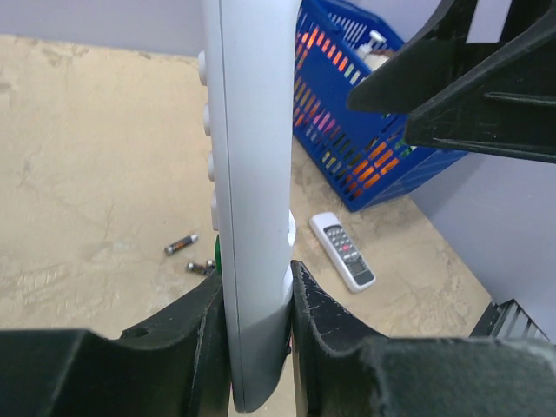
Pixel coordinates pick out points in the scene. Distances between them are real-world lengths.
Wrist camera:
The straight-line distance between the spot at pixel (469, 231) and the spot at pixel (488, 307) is 162 millimeters.
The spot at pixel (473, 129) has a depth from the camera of 140 millimeters.
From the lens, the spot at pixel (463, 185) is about 728 millimeters away.
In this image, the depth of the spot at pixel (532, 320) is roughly 702 millimeters.
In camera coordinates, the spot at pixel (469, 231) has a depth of 736 millimeters.
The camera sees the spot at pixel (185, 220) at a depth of 425 millimeters.
